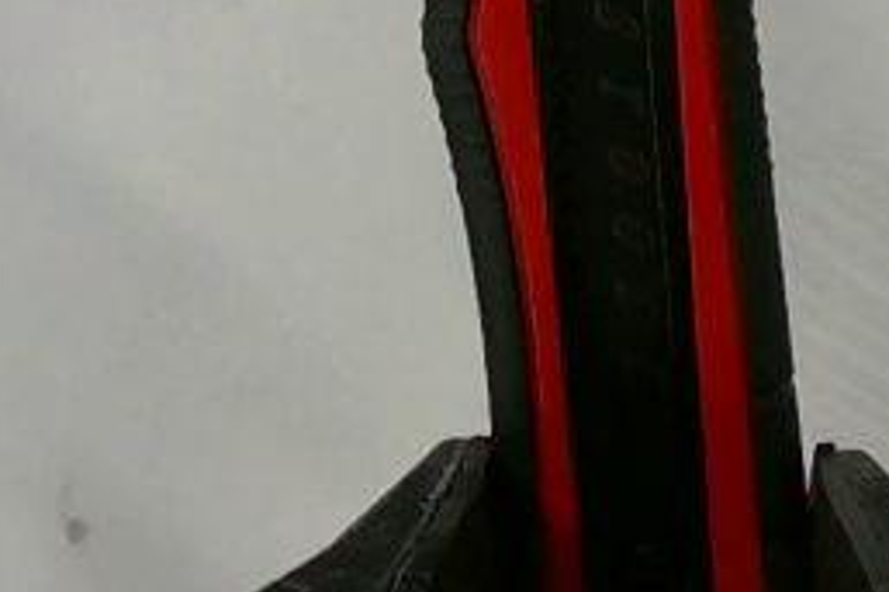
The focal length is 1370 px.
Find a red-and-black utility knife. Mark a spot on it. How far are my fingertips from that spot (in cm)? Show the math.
Where the fingertips would meet: at (652, 477), depth ≈ 14.9 cm
Red-and-black utility knife: at (613, 327), depth ≈ 13.5 cm
Forward = object depth - fingertip depth = 13.5 - 14.9 = -1.4 cm
Right of the fingertips ≈ -0.4 cm
Down from the fingertips ≈ -1.7 cm
Distance = √(forward² + right² + down²) = √((-1.4)² + (-0.4)² + (-1.7)²) = 2.2 cm
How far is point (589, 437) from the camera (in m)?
0.135
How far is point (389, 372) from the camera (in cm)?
31.0
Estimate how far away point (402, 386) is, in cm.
30.8
